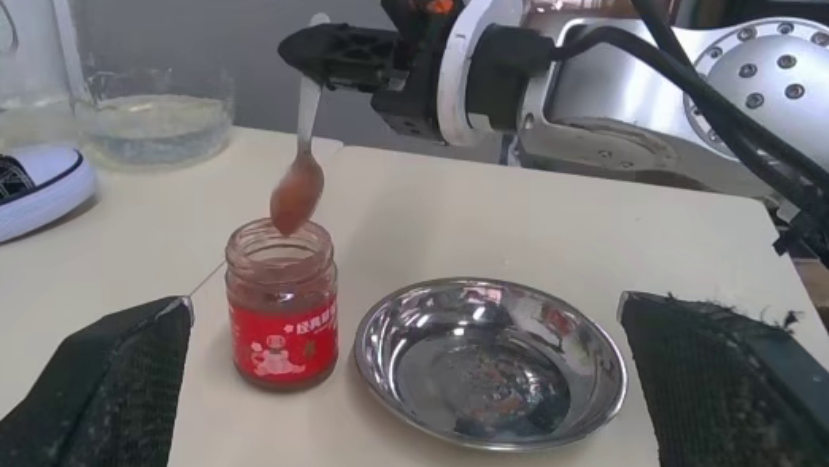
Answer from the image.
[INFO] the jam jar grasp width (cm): 5
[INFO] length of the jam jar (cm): 8
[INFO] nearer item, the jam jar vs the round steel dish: jam jar
